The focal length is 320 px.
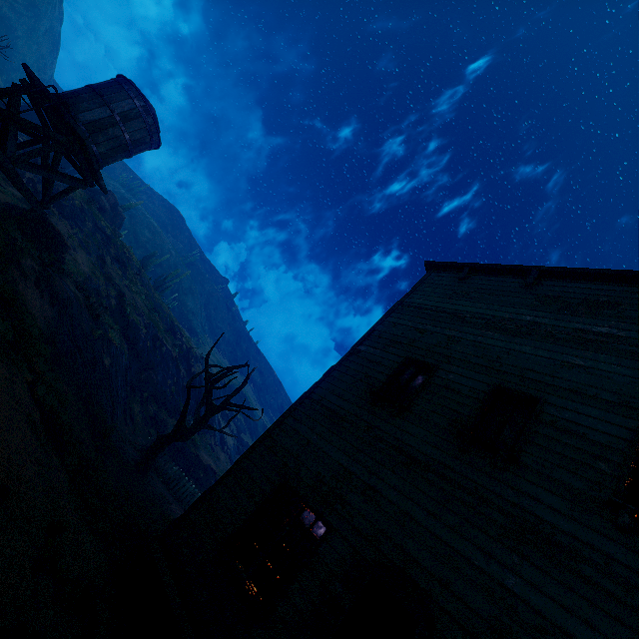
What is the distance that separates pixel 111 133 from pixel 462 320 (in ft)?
44.7

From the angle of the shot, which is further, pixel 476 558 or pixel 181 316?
pixel 181 316

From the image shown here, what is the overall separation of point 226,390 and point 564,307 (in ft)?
164

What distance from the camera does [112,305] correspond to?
2095 centimetres

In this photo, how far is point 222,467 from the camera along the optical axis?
29.2 meters

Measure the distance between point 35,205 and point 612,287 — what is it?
17517 mm

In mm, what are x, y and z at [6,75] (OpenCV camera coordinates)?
(-54465, -42477, 55594)

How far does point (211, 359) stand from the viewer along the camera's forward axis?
5488 cm

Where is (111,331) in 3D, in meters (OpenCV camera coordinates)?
(-11.38, 0.68, 17.47)

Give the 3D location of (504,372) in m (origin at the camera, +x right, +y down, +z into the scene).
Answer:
(3.66, 1.06, 6.32)

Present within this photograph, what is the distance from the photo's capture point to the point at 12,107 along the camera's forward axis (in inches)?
403

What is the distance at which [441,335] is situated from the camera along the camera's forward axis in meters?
7.84

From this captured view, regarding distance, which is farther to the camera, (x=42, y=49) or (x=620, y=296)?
(x=42, y=49)

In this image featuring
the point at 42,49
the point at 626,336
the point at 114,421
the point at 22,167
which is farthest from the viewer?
the point at 42,49

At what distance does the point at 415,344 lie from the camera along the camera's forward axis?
7898 mm

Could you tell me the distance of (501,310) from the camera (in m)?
7.78

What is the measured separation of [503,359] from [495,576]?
3.85 metres

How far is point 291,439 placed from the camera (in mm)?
6918

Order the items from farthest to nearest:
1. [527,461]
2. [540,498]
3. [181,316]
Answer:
1. [181,316]
2. [527,461]
3. [540,498]

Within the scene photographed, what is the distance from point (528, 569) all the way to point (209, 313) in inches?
3160

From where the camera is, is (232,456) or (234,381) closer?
(232,456)

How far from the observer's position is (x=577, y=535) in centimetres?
399

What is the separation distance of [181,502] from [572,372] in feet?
55.8
